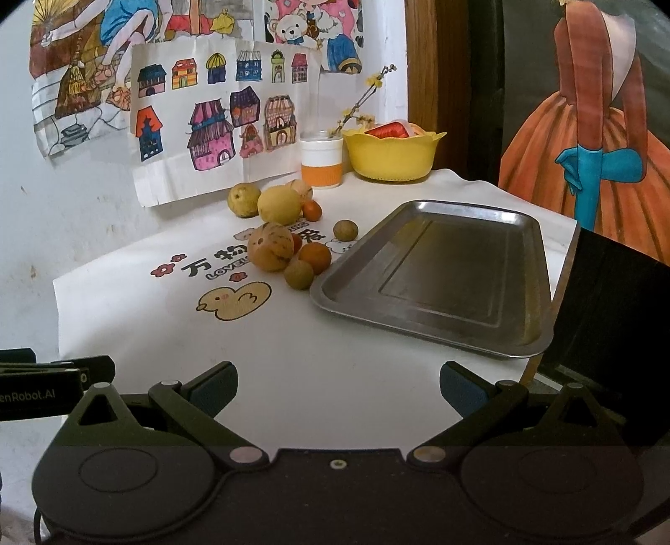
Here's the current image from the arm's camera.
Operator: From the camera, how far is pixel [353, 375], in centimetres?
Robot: 20.3 cm
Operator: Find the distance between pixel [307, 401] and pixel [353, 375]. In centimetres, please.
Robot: 3.6 cm
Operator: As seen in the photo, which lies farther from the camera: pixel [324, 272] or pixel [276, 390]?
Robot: pixel [324, 272]
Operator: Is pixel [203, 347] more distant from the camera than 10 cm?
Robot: yes
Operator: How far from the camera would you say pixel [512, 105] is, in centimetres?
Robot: 62.9 cm
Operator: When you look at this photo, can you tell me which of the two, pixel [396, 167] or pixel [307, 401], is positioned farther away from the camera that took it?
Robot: pixel [396, 167]
